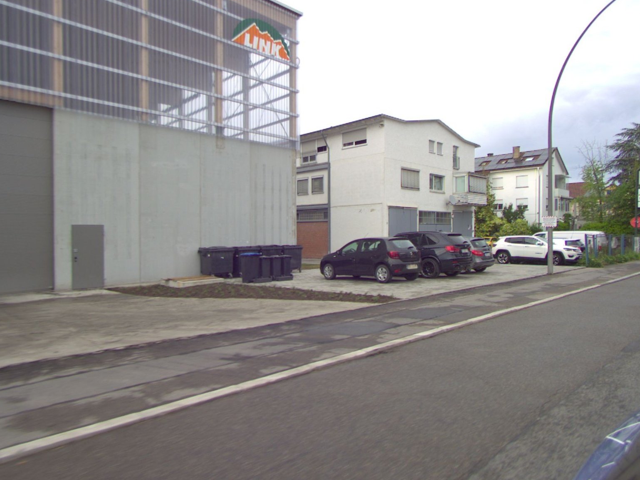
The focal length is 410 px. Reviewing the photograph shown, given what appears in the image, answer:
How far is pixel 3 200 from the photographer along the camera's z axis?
1239 centimetres

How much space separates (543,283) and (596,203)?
46568mm

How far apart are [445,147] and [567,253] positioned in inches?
584

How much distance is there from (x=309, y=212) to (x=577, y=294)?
79.7ft

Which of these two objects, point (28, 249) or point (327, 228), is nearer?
point (28, 249)

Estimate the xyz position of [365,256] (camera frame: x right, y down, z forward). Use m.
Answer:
(1.53, 0.55, 14.29)

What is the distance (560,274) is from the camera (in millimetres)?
15973

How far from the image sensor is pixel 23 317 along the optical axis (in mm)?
9099

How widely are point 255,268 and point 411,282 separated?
5510 millimetres

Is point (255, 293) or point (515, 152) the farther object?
point (515, 152)

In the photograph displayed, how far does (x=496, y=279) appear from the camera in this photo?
555 inches

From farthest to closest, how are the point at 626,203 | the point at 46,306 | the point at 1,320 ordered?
the point at 626,203 → the point at 46,306 → the point at 1,320

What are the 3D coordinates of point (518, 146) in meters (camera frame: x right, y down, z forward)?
(26.43, -12.14, 57.39)

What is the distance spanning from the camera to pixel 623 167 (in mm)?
51856

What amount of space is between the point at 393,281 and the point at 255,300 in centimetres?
535

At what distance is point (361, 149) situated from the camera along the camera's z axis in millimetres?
29916

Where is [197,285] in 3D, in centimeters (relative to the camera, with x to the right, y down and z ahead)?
(-448, 159, 1483)

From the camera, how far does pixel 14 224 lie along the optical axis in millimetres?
12603

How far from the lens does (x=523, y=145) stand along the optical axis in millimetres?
57359

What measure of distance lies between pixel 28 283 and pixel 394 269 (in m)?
12.0

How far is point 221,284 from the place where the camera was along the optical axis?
14.8 m

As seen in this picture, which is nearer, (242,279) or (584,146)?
(242,279)

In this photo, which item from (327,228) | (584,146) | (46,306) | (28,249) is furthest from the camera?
(584,146)
